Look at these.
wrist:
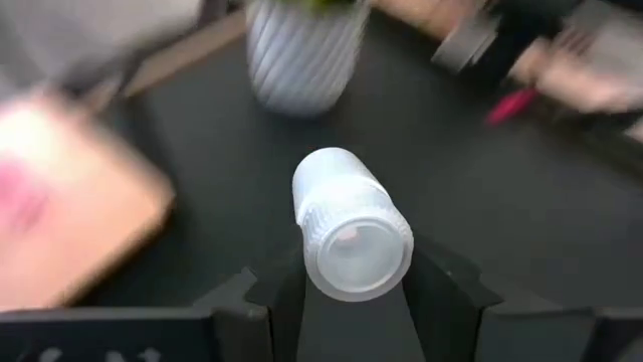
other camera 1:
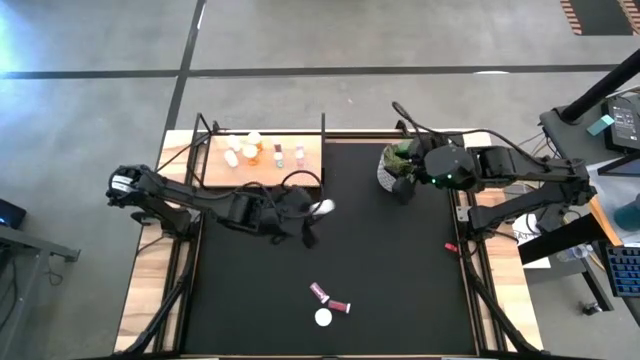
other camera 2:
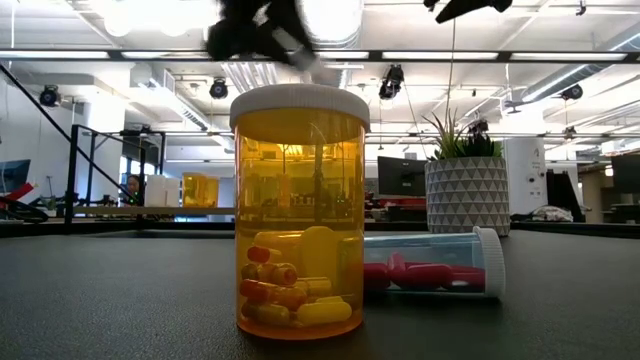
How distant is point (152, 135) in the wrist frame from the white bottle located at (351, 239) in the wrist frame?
About 35.8 cm
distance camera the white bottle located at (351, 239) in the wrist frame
About 8.7 cm
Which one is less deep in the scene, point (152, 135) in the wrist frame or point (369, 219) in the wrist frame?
Point (369, 219) in the wrist frame
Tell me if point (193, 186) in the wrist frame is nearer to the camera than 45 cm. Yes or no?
Yes
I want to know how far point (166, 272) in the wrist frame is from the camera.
About 29.5 cm
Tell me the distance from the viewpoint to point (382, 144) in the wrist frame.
About 41.6 cm
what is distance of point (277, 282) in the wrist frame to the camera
About 6.8 cm
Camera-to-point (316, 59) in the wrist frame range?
About 35.8 cm
